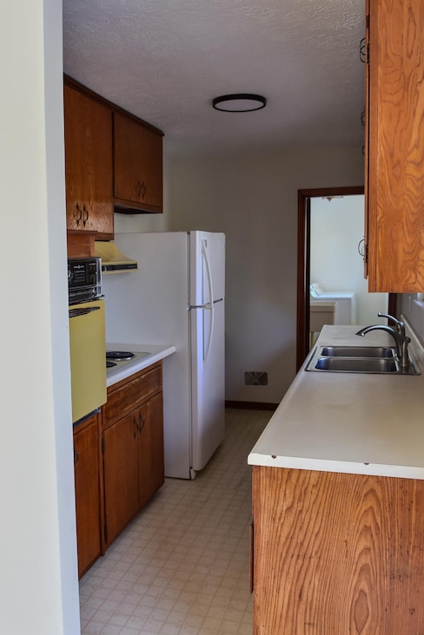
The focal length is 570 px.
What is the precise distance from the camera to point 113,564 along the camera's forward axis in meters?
2.70

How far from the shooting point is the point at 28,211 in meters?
1.76

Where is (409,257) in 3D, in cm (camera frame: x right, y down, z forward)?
(49, -15, 144)

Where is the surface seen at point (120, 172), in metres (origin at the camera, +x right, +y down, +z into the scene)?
(-0.52, -0.82, 3.20)

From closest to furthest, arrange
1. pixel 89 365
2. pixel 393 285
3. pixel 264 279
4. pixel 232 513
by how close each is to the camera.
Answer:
pixel 393 285, pixel 89 365, pixel 232 513, pixel 264 279

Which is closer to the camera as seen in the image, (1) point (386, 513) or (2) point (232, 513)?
(1) point (386, 513)

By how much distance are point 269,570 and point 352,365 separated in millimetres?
1744

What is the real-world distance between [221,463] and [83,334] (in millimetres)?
1986

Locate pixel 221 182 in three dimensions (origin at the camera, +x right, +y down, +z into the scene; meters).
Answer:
(0.08, -1.20, 5.05)

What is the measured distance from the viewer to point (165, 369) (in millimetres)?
3670

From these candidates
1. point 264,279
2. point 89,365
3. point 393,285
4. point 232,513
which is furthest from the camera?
point 264,279

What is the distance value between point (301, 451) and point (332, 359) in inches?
62.1

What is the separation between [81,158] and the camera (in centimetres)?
273

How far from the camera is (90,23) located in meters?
2.09

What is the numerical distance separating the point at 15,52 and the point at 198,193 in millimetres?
3438

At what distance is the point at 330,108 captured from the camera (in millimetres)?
3414

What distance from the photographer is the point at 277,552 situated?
1.73 meters

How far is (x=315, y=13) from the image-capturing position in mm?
2072

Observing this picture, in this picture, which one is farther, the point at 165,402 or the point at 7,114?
the point at 165,402

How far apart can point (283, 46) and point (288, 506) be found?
1814mm

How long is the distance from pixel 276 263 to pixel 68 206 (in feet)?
8.93

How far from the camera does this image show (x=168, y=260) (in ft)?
11.7

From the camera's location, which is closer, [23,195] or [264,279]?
[23,195]
